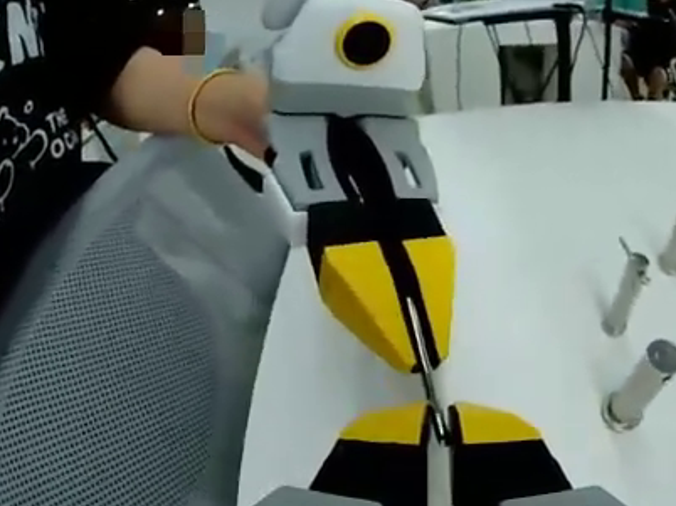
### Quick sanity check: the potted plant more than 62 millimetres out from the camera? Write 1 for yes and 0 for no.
This image doesn't seem to have a potted plant in it.

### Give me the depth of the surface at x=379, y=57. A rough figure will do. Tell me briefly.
Maybe 142 millimetres.

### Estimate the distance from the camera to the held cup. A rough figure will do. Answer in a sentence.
I can't tell, because I don't see any held cup.

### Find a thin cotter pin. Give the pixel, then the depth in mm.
x=422, y=360, 108 millimetres

